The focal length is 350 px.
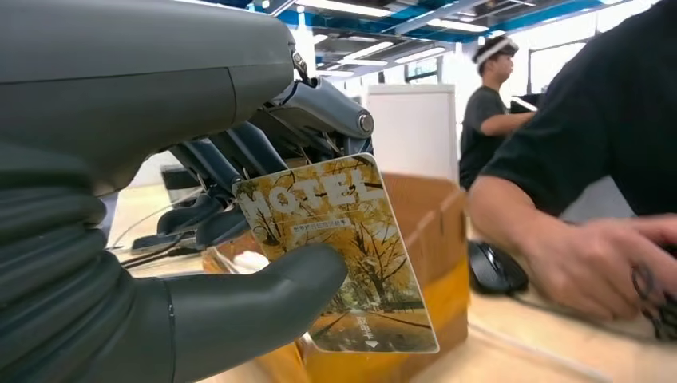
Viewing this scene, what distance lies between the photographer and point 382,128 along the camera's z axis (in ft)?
1.879

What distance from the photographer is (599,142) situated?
0.492 metres
